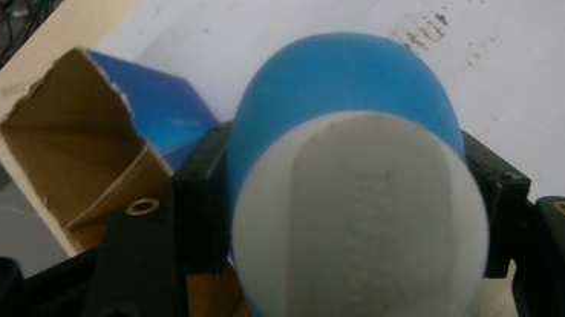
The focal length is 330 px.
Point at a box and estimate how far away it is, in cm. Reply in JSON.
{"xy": [107, 123], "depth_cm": 36.3}
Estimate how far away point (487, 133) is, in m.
0.349
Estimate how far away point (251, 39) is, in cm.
38.7
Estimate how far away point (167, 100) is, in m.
0.311
